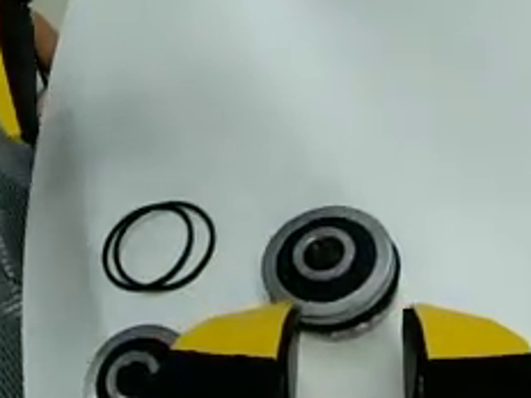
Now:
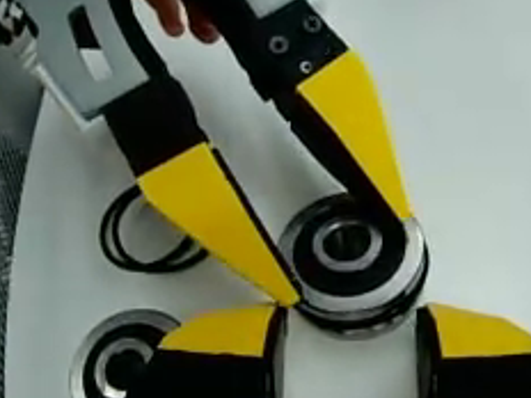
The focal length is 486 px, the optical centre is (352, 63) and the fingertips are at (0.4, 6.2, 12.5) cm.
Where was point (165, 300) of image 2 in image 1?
[167, 316]
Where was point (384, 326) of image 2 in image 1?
[364, 327]
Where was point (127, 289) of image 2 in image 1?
[130, 307]
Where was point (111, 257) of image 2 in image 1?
[113, 279]
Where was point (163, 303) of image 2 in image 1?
[165, 318]
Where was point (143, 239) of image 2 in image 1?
[142, 260]
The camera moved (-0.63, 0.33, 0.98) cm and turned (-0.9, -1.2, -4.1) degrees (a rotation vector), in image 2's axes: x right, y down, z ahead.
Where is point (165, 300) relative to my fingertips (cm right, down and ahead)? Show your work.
In image 1: (167, 316)
Lens distortion: too large to triangulate
Depth by eye ~ 13.5 cm
Right of the camera ~ -6.0 cm
Down from the camera ~ 7.7 cm
From the fingertips = (right, down, depth) - fingertips = (-6.0, 7.7, 13.5) - (0.4, 6.2, 12.5) = (-6.4, 1.5, 1.0) cm
Between the fingers? no
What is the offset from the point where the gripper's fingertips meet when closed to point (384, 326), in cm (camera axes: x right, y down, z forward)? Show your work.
In image 1: (364, 327)
Lens distortion: too large to triangulate
Depth by eye ~ 11.7 cm
Right of the camera ~ 0.9 cm
Down from the camera ~ 7.1 cm
From the fingertips = (right, down, depth) - fingertips = (0.9, 7.1, 11.7) - (0.4, 6.2, 12.5) = (0.5, 0.9, -0.8) cm
Between the fingers? yes
